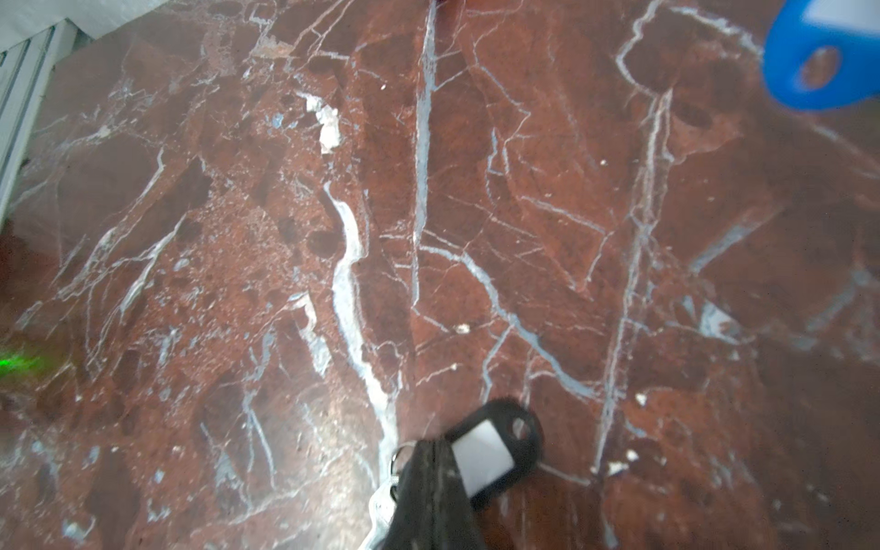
For the TCP to aim directly at the black-and-white-tagged key near (490, 454), the required in-plane correction is 20 millimetres to the right and 3 millimetres down.
In camera coordinates, the black-and-white-tagged key near (490, 454) has a depth of 97 millimetres.
